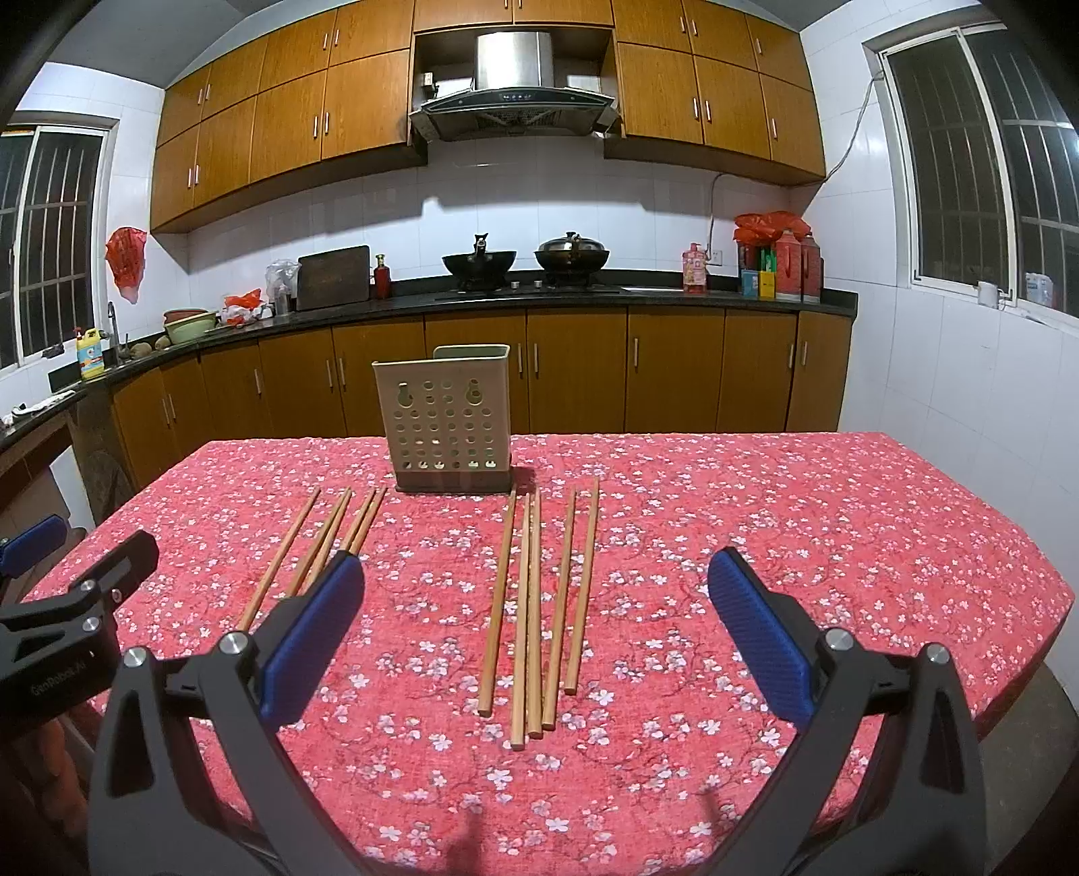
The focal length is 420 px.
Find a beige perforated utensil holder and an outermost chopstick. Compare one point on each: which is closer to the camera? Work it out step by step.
Beige perforated utensil holder: at (444, 405), depth ≈ 40.1 cm
Outermost chopstick: at (485, 709), depth ≈ 19.7 cm
Depths: 19.7 < 40.1
Closer to the camera: outermost chopstick
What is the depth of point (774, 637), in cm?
7.3
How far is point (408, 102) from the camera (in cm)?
127.7
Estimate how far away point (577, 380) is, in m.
1.59
